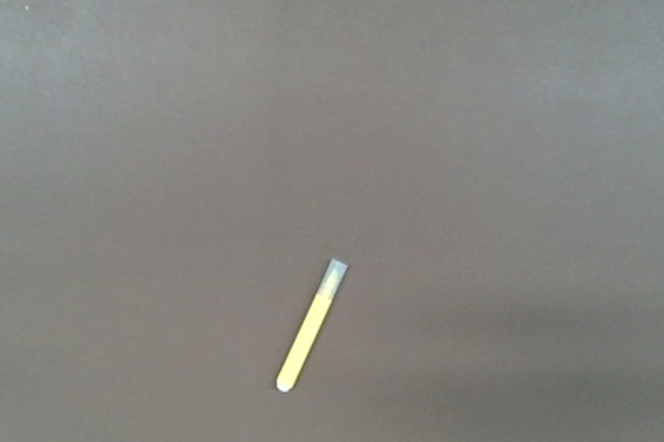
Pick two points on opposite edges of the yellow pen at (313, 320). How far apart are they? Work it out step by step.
Real span ~ 13.2 cm
Endpoints: (282, 390), (340, 262)
Span in pixels = sqrt((340 - 282)**2 + (390 - 262)**2) = 141 px
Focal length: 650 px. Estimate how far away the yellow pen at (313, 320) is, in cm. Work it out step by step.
Depth = focal length * real span / span in pixels = 650 * 13.2 / 141 = 60.9 cm
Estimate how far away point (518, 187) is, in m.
0.579
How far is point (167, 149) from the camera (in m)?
0.578
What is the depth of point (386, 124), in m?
0.572
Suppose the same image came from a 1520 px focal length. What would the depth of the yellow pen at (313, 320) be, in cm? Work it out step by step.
Depth = focal length * real span / span in pixels = 1520 * 13.2 / 141 = 142.3 cm
